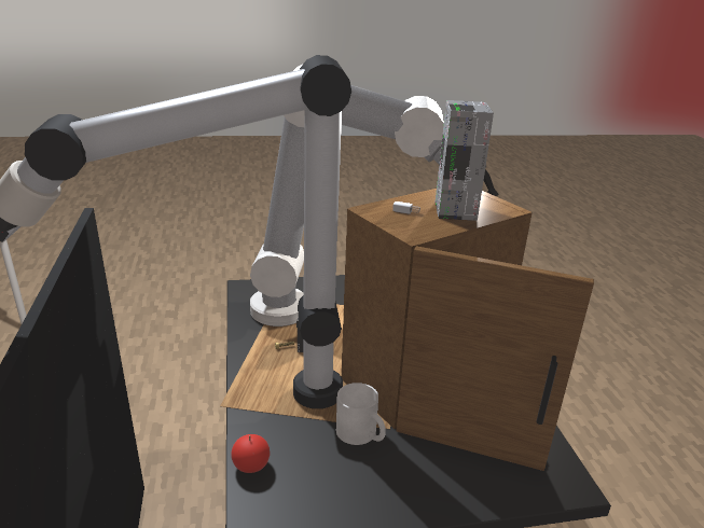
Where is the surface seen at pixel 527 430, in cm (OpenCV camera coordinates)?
(29.8, 28.3, 100.9)

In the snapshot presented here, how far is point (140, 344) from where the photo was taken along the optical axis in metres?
2.59

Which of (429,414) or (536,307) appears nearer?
(536,307)

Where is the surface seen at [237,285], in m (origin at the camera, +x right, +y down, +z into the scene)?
(-0.298, 0.055, 1.586)

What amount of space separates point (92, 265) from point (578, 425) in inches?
69.47

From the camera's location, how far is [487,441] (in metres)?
1.05

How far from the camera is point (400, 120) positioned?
1.27 metres

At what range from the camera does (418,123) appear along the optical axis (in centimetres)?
126.9

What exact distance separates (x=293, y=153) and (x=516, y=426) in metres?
0.68

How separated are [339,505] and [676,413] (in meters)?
1.87

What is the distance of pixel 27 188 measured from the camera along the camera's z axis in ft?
2.91

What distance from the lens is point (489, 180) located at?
1.30 metres

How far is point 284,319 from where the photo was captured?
1405 millimetres

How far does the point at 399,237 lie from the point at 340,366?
1.374 ft

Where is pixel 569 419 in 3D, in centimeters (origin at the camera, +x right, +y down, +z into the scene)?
(82.5, 59.0, 225.1)

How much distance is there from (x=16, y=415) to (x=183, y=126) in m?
0.50

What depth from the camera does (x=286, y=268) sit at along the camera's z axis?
1.35m

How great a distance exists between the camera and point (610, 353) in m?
2.65

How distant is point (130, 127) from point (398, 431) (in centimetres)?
68.3
